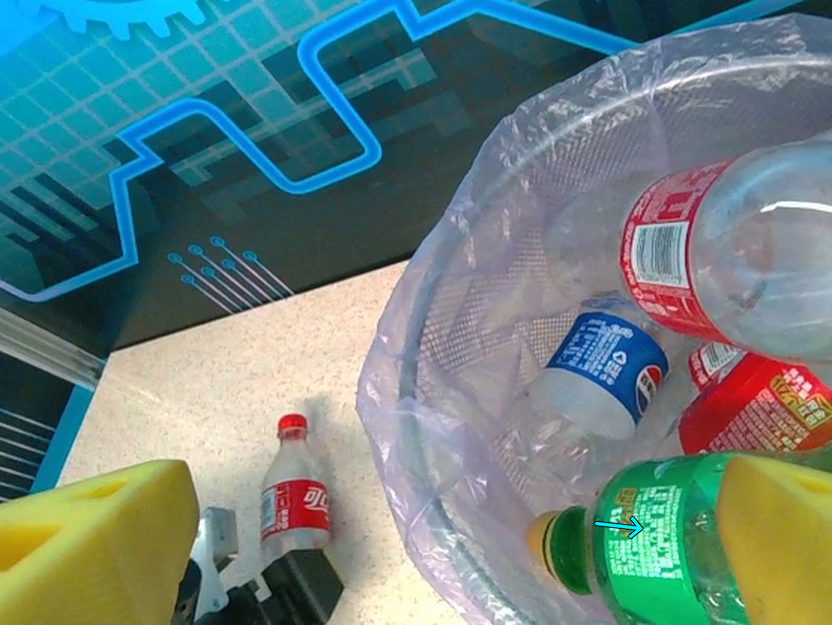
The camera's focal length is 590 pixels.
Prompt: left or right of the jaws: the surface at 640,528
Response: Right.

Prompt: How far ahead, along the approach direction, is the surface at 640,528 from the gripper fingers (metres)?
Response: 0.062 m.

